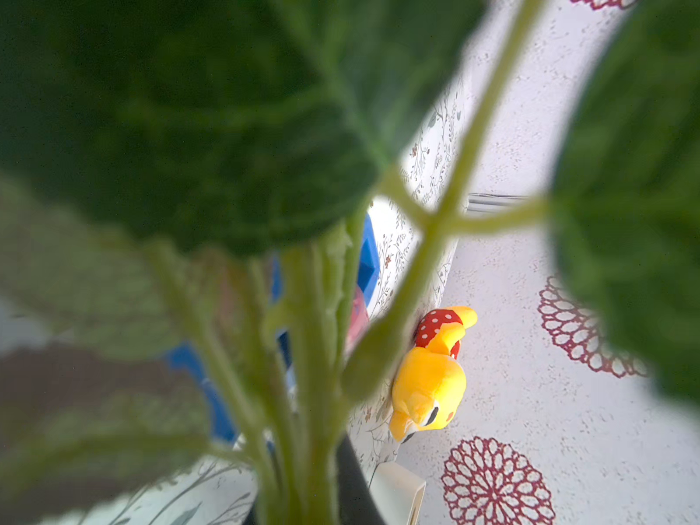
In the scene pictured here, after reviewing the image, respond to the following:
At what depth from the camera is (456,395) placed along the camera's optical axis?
381mm

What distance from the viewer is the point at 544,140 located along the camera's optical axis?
518 millimetres

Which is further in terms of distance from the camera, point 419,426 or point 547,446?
point 547,446

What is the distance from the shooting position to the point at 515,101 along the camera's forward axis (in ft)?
1.552

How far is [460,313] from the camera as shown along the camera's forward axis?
0.464m

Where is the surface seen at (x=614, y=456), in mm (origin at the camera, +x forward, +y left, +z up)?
(512, -411, -284)

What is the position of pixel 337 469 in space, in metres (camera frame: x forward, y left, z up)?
(0.069, 0.003, -0.045)

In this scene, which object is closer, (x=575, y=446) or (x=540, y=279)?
(x=575, y=446)

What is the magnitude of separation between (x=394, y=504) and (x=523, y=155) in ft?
1.847

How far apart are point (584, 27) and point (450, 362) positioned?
0.405m

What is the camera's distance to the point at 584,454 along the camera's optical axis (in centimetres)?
52.5

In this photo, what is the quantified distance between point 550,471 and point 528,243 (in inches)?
15.24

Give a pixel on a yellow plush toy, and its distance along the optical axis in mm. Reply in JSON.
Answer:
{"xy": [428, 386], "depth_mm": 375}

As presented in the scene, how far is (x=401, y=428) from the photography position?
394mm

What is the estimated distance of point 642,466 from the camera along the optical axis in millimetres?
499

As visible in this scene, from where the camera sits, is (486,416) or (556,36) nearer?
(556,36)

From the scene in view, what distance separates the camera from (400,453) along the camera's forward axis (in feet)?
2.011

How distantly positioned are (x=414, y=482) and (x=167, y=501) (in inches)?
16.59
